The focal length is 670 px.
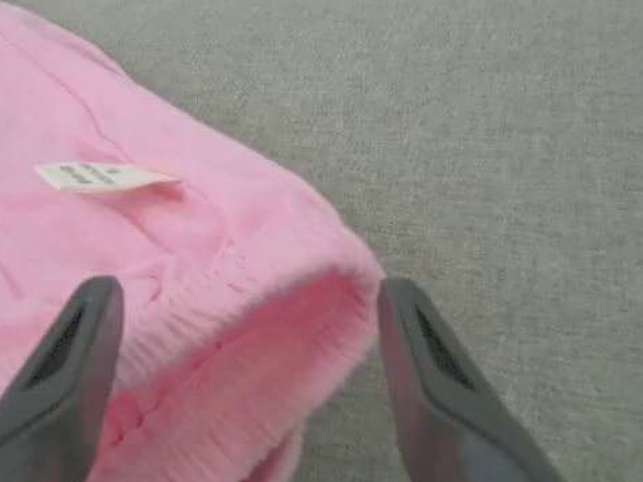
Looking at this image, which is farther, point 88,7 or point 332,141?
point 88,7

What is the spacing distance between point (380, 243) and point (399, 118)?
1.99 inches

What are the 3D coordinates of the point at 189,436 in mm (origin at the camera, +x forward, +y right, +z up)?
(118, -23, -34)

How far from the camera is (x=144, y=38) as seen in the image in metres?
0.266

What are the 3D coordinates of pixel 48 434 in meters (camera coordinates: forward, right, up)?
(0.076, -0.032, -0.023)

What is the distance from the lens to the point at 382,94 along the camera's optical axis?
217 millimetres

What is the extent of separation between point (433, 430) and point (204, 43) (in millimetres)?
207

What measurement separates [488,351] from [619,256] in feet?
0.138

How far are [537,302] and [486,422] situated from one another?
0.282 feet

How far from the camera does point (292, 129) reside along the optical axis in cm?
21.1

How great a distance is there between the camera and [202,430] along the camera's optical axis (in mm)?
119

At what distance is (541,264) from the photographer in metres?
0.168

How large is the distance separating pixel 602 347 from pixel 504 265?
29 millimetres

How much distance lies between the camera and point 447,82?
8.62 inches

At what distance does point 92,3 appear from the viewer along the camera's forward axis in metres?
0.303

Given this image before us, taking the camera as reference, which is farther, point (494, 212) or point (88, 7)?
point (88, 7)

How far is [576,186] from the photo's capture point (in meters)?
0.183

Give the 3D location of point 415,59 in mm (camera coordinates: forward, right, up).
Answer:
(230, 32, 62)

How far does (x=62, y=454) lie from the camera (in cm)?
7.9
